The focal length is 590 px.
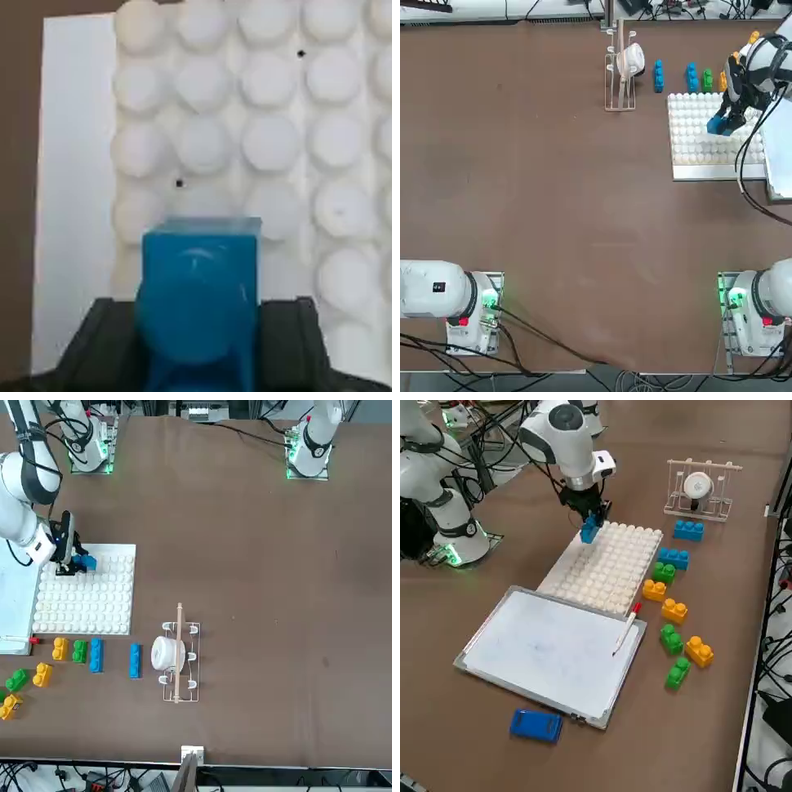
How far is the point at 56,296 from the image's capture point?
1.001ft

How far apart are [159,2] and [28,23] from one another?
0.08 metres

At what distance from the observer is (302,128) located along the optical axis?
27.2 cm

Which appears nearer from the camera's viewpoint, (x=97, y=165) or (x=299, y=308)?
(x=299, y=308)

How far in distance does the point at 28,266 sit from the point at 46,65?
0.11 metres

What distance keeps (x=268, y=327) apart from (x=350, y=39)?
7.21 inches

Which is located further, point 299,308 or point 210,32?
point 210,32

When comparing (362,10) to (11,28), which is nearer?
(362,10)

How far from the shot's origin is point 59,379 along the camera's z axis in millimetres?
115

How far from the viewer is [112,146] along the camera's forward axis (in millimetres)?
283

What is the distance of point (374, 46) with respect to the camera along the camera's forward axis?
269mm

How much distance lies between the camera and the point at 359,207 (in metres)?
0.26

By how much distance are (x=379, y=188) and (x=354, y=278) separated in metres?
0.04

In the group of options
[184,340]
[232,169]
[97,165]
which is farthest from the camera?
[97,165]

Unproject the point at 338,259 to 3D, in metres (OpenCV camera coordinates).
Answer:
(0.063, 0.028, 0.257)

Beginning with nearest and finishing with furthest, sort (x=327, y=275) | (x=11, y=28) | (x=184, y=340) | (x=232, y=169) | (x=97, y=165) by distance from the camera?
(x=184, y=340)
(x=327, y=275)
(x=232, y=169)
(x=97, y=165)
(x=11, y=28)

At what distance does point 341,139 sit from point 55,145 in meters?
0.15

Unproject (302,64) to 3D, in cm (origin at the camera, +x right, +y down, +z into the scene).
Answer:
(5.1, -6.4, 27.5)

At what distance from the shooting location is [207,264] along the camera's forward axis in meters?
0.13

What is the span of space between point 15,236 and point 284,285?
145 millimetres

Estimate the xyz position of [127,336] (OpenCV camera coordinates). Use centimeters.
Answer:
(-1.4, 3.0, 12.9)

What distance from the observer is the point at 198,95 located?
277 millimetres

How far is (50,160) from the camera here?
31.3 centimetres
